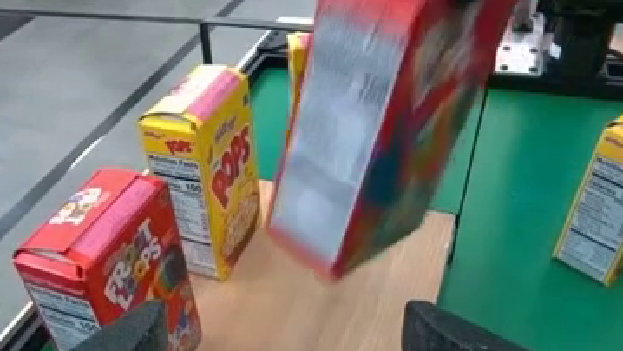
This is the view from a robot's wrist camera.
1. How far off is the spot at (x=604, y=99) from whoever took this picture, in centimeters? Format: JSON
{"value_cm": 67}
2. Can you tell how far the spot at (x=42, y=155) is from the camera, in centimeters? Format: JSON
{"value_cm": 223}
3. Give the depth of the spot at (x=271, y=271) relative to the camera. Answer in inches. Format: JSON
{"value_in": 15}
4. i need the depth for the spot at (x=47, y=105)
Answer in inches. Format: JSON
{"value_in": 101}
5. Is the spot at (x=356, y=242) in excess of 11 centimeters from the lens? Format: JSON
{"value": true}
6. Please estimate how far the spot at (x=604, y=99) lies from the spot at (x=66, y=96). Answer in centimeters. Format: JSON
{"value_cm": 249}
